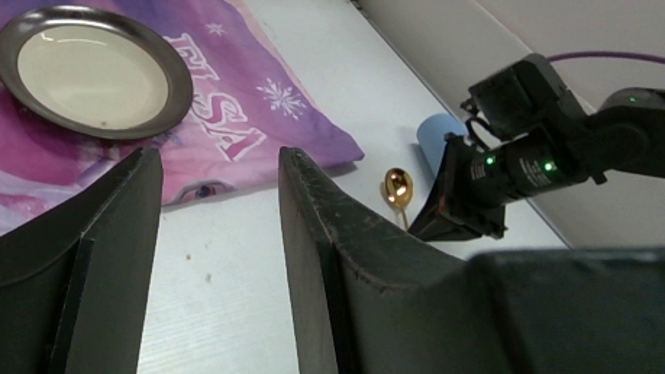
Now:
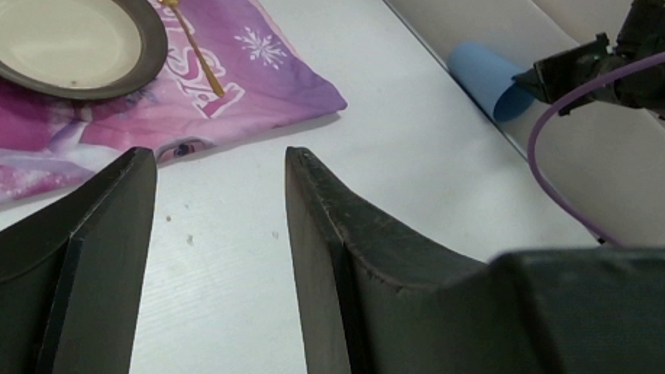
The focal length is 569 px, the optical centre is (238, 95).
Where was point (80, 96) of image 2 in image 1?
[109, 136]
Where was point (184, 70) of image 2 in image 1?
[208, 114]
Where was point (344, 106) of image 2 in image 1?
[361, 157]
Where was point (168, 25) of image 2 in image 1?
[194, 73]
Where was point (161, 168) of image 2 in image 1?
[182, 209]
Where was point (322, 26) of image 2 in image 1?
[341, 80]
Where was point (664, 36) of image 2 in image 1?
moved
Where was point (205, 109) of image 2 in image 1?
[227, 151]
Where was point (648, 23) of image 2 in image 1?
moved
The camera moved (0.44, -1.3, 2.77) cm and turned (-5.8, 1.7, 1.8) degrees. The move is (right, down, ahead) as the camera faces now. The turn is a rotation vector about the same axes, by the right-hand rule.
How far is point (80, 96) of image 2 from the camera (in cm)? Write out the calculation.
In image 1: (109, 136)
Lens distortion: small
Corrected for the turn = (109, 136) rotated by (5.8, -1.7, -1.8) degrees = (92, 83)
Shift in y = 83 - 96 = -13 px
Pixels from centre = 83 - 95 = -12 px
Depth = (focal length · move down - pixels from centre · move ahead) / shift = (569 · (-1.3) - (-12) · 2.77) / (-13) = (-739.7 - (-33.24)) / (-13) = -706.46 / (-13) = 54.3 cm
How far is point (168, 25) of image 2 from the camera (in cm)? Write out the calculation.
In image 1: (194, 73)
Lens distortion: small
Corrected for the turn = (194, 73) rotated by (5.8, -1.7, -1.8) degrees = (175, 16)
Shift in y = 16 - 25 = -9 px, too small to triangulate
Depth ≈ 70.0 cm
